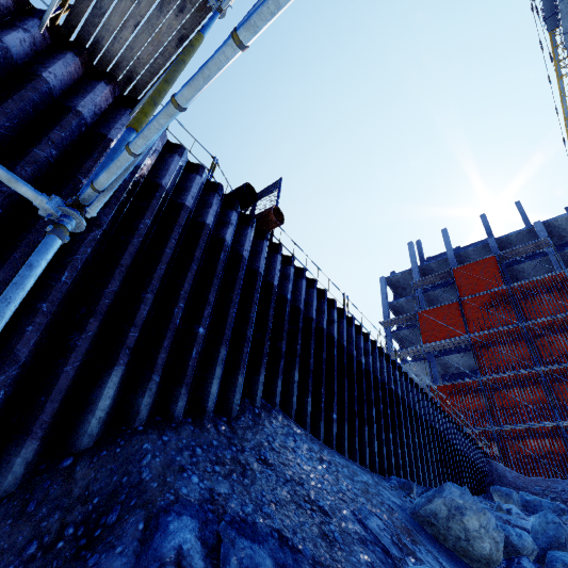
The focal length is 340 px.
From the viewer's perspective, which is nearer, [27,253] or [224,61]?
[224,61]

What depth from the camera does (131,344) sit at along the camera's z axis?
4.20 metres

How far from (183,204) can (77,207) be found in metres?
4.21

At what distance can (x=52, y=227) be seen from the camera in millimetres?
1738

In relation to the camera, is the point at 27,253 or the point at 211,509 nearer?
the point at 211,509

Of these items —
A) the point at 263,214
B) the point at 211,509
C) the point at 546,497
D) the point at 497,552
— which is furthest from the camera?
the point at 546,497

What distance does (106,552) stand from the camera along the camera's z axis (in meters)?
2.47

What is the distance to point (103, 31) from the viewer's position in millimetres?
5139

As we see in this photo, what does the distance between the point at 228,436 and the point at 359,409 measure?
5130 mm

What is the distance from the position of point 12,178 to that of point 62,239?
1.18 feet

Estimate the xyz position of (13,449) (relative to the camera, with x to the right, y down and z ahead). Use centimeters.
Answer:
(-252, 154, 295)

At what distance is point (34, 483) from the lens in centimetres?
293

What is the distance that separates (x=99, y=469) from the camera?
3.20 m

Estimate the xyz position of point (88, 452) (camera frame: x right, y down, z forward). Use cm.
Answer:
(-203, 176, 335)

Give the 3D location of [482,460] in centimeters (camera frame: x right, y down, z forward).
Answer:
(974, 881, 1712)

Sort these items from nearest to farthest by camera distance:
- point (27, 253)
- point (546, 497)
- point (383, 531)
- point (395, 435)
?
point (27, 253)
point (383, 531)
point (395, 435)
point (546, 497)

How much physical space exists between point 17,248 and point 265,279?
4.58m

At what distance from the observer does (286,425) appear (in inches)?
224

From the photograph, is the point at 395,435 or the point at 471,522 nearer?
the point at 471,522

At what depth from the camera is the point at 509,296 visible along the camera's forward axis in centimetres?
3085

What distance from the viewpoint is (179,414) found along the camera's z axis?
4.42 meters

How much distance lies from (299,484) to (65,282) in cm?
378

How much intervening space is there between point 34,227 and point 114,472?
2.82 meters
